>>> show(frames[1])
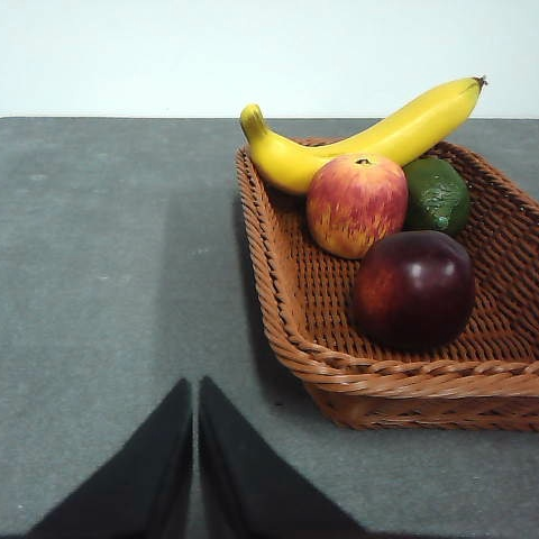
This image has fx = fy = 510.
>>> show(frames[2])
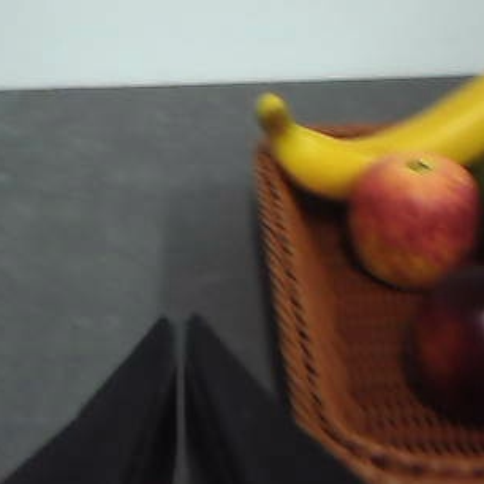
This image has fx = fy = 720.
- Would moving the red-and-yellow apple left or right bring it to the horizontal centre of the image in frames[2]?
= left
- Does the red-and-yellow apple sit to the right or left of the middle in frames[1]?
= right
